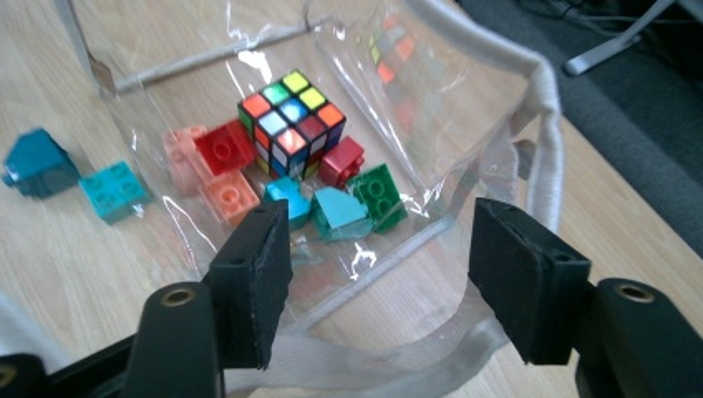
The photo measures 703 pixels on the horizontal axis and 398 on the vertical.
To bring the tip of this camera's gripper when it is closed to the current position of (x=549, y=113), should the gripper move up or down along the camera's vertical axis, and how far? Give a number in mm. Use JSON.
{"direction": "up", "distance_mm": 33}

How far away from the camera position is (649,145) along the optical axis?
1.386 meters

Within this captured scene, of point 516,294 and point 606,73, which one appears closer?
point 516,294

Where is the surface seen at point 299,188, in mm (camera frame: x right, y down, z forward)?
(-40, -9, 282)

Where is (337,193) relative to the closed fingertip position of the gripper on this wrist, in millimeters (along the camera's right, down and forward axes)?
(-19, -11, 154)

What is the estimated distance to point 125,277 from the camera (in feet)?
0.797

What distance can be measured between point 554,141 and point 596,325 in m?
0.066

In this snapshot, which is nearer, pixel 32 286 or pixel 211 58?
pixel 32 286

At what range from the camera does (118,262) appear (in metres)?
0.245

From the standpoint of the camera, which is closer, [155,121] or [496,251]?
[496,251]

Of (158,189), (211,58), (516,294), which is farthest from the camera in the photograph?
(211,58)

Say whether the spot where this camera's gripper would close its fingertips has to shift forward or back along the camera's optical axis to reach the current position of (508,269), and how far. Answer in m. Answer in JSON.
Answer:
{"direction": "back", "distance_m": 0.031}

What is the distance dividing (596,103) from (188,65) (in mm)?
1585

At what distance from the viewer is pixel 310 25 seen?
35.9cm

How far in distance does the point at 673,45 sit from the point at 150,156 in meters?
2.150

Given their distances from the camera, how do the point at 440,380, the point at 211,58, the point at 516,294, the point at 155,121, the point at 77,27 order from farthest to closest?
the point at 211,58
the point at 155,121
the point at 77,27
the point at 440,380
the point at 516,294

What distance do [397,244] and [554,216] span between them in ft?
0.646

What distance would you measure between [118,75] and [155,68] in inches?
1.16

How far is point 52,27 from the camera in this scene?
1.005ft

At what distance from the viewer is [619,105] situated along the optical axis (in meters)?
1.441

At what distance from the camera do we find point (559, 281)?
68mm

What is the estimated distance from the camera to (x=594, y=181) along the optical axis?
37.2cm

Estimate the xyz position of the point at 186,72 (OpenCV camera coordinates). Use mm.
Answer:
(-144, -112, 315)

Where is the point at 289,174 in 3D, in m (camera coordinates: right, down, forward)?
(-0.045, -0.018, 0.264)

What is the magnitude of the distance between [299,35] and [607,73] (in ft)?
5.415

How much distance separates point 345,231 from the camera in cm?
27.1

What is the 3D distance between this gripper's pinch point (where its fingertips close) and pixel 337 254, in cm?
17.3
